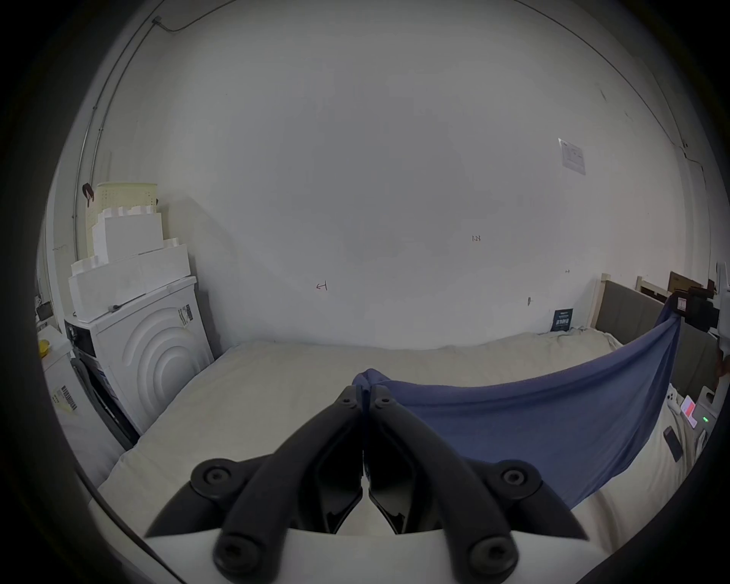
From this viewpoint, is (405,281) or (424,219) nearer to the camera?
(424,219)

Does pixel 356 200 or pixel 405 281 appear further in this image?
pixel 405 281

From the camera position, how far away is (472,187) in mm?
733

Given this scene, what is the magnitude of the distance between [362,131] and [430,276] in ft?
2.103

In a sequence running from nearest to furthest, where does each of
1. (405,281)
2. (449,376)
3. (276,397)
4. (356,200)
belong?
(276,397), (449,376), (356,200), (405,281)

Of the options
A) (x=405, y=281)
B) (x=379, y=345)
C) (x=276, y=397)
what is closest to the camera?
(x=276, y=397)

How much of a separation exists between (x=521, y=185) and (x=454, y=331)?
0.732m

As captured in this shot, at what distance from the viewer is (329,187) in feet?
2.482

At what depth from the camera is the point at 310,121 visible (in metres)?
0.671

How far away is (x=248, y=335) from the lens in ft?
3.158

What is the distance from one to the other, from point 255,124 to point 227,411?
1.097m

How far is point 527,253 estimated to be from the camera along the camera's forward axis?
79.6 centimetres

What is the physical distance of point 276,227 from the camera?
2.658 feet

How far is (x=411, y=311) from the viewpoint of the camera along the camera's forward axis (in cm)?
88.9

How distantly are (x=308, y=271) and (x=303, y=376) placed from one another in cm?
41.1

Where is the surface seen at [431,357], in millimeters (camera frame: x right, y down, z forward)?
(260, 256, 806)

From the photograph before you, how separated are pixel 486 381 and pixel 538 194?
851 mm

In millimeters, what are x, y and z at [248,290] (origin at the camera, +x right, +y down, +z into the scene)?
(-534, -12, 896)

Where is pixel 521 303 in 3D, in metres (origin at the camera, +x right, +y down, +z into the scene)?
(0.747, 0.050, 0.864)

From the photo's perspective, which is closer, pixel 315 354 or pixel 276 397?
pixel 276 397

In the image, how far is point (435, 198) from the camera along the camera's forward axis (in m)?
0.755

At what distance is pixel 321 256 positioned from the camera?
33.03 inches

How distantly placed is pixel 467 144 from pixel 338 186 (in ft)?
1.818
